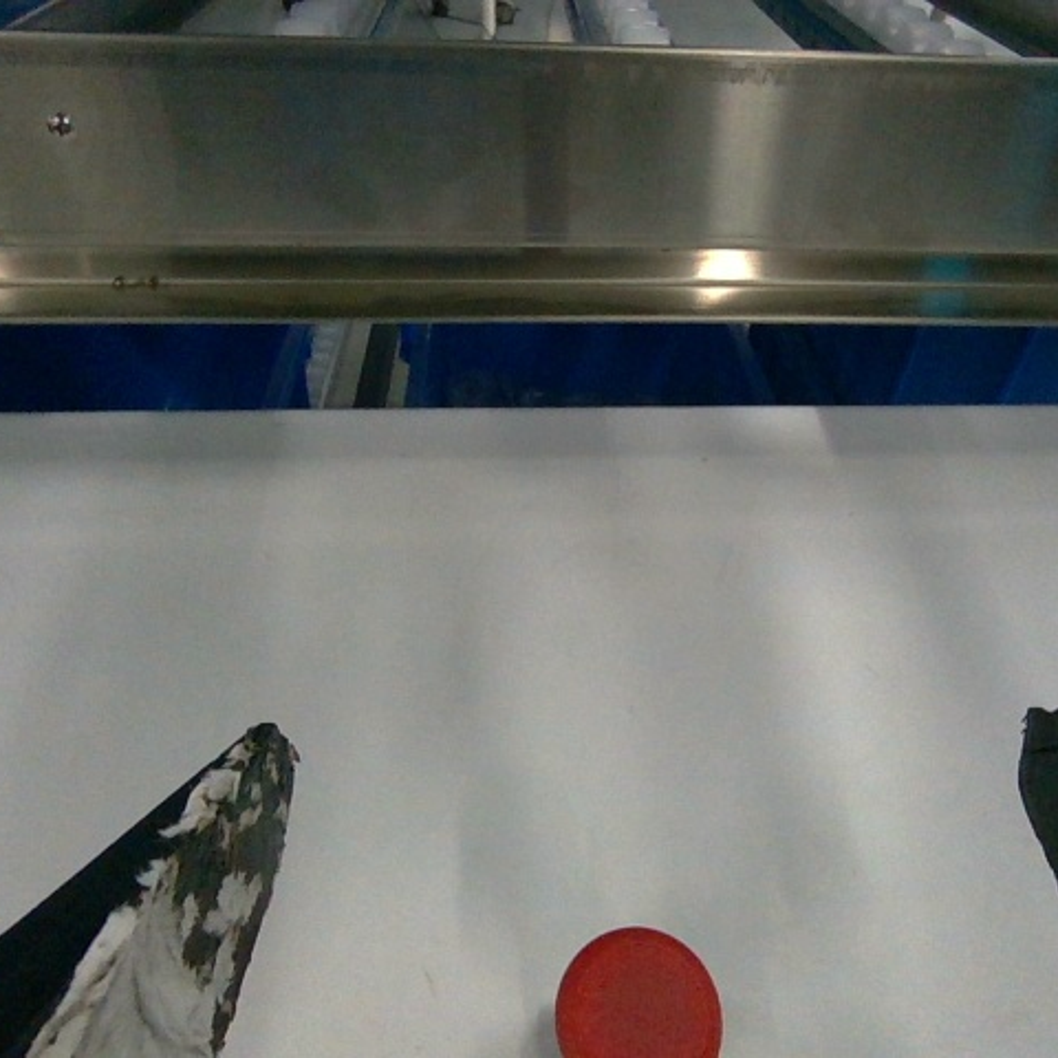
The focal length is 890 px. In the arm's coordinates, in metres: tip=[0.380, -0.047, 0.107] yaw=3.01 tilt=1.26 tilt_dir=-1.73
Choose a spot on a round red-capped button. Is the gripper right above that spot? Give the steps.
Round red-capped button: pixel (640, 997)
Where the gripper would land: (593, 1025)
Offset right in the image ≈ 0.010 m
Offset up in the image ≈ 0.005 m
Image right, in the arm's axes = (cos(yaw), sin(yaw)) = (cos(3.01), sin(3.01)) = (-0.991, 0.131)
Image up, in the arm's axes = (-sin(yaw), cos(yaw)) = (-0.131, -0.991)
Move = offset right × image right + offset up × image up = 0.010 × (-0.991, 0.131) + 0.005 × (-0.131, -0.991) = (-0.011, -0.004) m
Target = tip + move = (0.380, -0.047) + (-0.011, -0.004) = (0.369, -0.051) m
Length of the move = √((-0.011)² + (-0.004)²) = 0.012 m
Lined up (within 0.02 m)? 0.012 < 0.02, so yes
